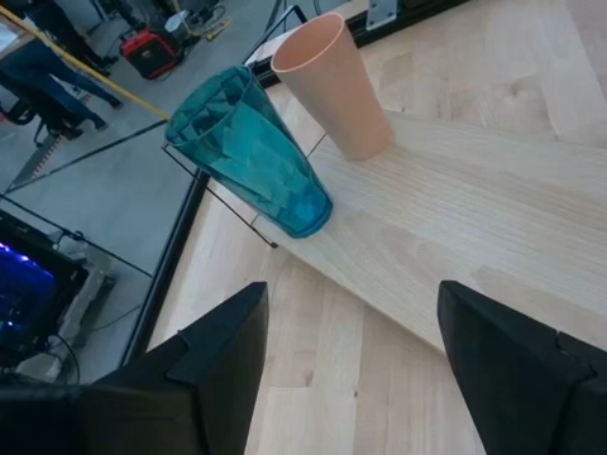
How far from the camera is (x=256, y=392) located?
9.2 centimetres

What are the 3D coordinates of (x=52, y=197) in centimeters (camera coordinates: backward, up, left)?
(-360.2, 25.7, 217.0)

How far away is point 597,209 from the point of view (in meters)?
0.274

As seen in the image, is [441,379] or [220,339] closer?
[220,339]

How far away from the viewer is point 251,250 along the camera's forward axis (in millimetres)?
516

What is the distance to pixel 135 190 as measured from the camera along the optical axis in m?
2.803

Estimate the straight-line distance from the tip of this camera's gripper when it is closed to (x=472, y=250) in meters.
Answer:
0.228

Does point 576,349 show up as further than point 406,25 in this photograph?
No

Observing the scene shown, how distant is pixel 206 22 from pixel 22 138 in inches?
97.96

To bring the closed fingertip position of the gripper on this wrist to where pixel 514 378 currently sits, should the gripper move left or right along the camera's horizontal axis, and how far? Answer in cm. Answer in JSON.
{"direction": "right", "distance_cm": 2.3}

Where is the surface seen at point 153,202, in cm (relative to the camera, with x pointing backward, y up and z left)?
(-256.2, 15.2, 92.3)

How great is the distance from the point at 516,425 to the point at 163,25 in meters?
4.625

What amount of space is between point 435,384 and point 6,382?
88.30 inches

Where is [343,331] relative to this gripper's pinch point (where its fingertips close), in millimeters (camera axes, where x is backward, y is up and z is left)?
(-269, -77, -23)

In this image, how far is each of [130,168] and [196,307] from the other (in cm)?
283.0

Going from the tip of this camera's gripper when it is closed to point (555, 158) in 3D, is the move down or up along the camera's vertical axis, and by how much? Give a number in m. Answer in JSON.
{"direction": "up", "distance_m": 0.074}

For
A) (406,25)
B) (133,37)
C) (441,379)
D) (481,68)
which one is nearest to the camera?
(441,379)

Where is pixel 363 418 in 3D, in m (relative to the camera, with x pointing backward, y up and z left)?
(-0.322, -0.153, -0.048)

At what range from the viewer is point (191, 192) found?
0.658 m

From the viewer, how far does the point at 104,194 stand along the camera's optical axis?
3.042m

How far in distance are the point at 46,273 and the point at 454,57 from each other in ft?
7.213

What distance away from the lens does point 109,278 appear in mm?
2242

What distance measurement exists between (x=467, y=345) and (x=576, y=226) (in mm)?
243

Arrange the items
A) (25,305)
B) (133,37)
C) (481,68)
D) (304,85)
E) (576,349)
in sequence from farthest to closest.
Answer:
(133,37), (25,305), (481,68), (304,85), (576,349)

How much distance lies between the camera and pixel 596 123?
36.0 centimetres

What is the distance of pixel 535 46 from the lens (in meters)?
0.457

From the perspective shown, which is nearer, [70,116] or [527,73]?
[527,73]
